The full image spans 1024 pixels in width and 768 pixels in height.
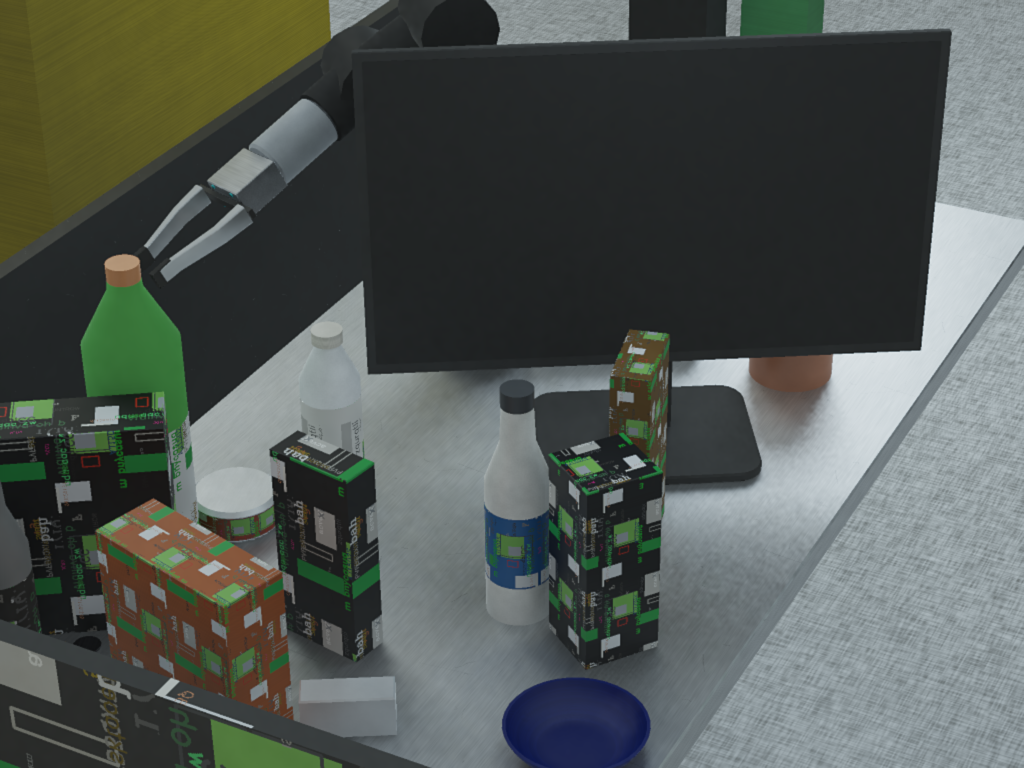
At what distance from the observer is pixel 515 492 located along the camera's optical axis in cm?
198.1

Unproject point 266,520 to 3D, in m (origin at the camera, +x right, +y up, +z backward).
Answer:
(-0.232, -0.129, -2.166)

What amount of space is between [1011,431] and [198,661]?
1950 mm

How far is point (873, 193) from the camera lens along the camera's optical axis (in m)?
2.181

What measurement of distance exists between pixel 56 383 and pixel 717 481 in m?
0.738

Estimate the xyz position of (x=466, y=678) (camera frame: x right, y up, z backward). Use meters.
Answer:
(-0.040, -0.256, -1.991)

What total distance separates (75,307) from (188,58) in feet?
3.294

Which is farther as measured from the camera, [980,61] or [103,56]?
[980,61]

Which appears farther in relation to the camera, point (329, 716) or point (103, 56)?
point (103, 56)

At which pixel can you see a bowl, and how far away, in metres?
(576,724), 1.931 metres

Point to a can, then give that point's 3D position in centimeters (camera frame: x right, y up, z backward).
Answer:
(236, 503), at (-26.0, -11.3, -216.2)

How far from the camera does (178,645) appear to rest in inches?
71.12

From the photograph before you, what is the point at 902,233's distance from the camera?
220.5 centimetres

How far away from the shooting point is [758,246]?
220.2 cm

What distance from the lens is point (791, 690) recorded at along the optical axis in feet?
9.660

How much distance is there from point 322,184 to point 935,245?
77.2cm

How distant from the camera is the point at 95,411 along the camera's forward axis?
197.5 centimetres

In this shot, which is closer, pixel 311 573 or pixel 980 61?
pixel 311 573

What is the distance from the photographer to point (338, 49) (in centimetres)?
240.0
